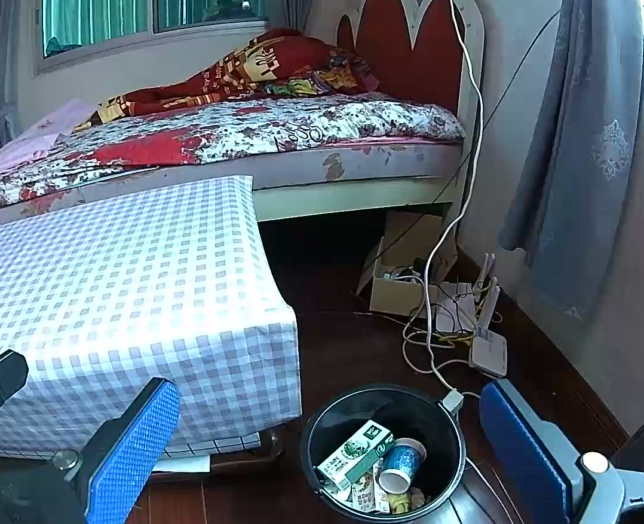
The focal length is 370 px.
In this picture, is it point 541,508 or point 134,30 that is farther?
point 134,30

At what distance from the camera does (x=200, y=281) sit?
18.98 inches

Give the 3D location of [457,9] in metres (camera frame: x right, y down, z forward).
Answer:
(0.428, -0.816, 0.916)

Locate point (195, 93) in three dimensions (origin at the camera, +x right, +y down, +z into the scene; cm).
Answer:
(-63.7, -85.2, 163.9)

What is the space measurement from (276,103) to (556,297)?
1239mm

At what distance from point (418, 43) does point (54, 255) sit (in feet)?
4.398

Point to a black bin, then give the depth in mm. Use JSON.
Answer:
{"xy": [384, 462], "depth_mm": 553}

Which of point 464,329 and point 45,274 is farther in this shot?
point 464,329

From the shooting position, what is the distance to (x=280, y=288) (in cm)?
120.5

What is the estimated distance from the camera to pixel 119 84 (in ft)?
6.116

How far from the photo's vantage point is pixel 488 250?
1106 mm

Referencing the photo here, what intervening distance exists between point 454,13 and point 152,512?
1.562 m

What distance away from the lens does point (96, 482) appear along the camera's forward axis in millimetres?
61

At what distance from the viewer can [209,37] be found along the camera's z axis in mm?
1918

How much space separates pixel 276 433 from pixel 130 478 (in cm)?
62.7

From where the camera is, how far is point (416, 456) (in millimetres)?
548

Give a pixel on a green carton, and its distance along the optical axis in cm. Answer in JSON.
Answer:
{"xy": [353, 454], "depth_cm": 54.7}

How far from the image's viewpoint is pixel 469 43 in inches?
36.66

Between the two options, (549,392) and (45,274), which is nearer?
(45,274)
